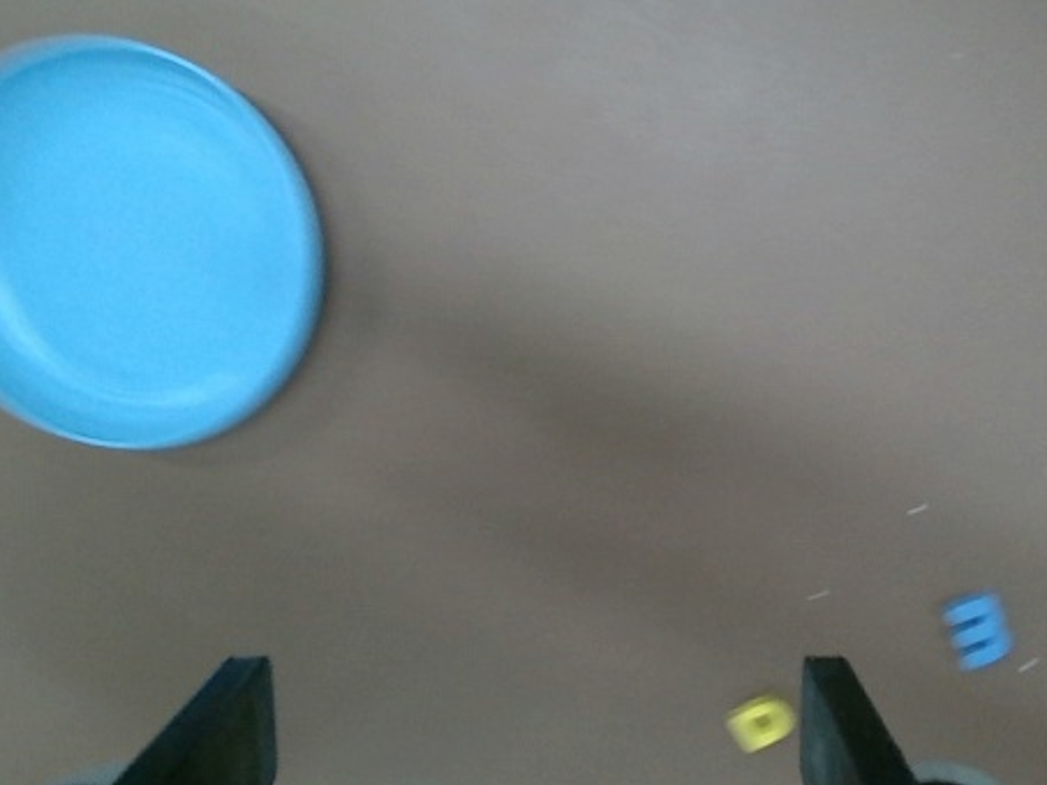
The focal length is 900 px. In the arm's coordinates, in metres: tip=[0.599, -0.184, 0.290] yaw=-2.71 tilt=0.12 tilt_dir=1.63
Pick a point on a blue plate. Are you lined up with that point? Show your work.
Blue plate: at (114, 241)
Going straight down, the gripper lands at: (601, 344)
Error right in the picture ≈ -0.243 m
Error up in the picture ≈ 0.057 m
Picture right, in the arm's axes = (cos(yaw), sin(yaw)) = (cos(-2.71), sin(-2.71)) = (-0.908, -0.418)
Picture up, in the arm's axes = (-sin(yaw), cos(yaw)) = (0.418, -0.908)
Move = error right × picture right + error up × picture up = -0.243 × (-0.908, -0.418) + 0.057 × (0.418, -0.908) = (0.244, 0.050) m
Target = tip + move = (0.599, -0.184) + (0.244, 0.050) = (0.843, -0.134) m
Length of the move = √(0.244² + 0.050²) = 0.249 m
Lined up (within 0.02 m)? 0.249 ≥ 0.02, so no
